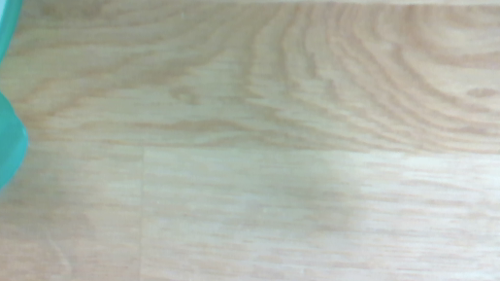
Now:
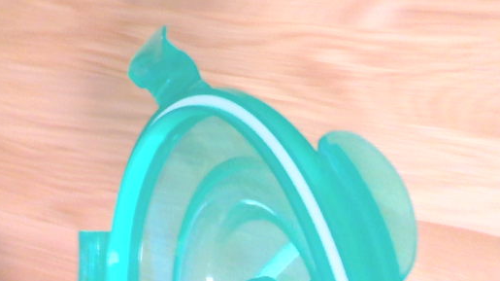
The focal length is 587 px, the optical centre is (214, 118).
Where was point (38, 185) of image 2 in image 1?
out of view
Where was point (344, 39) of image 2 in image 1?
out of view
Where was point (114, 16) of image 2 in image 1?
out of view
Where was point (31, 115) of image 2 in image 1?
out of view
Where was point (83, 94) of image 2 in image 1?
out of view
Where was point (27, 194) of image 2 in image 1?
out of view
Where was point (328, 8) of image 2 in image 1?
out of view
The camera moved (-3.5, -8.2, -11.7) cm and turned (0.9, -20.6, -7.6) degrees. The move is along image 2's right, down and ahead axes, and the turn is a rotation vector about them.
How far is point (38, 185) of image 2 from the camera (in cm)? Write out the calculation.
Same point in image 1: out of view, so can't triangulate
Depth by eye ≈ 39.8 cm
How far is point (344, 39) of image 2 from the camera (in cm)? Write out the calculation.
Same point in image 1: out of view, so can't triangulate
Depth by eye ≈ 33.1 cm
